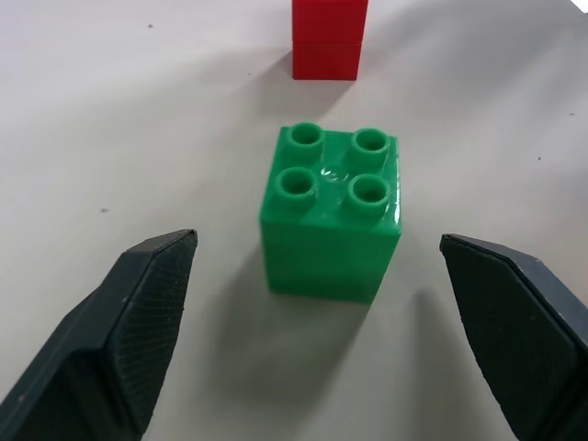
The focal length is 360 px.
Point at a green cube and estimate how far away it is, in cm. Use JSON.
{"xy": [332, 216], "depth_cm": 8.0}
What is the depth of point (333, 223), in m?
0.079
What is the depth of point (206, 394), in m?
0.090
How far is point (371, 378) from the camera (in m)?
0.092
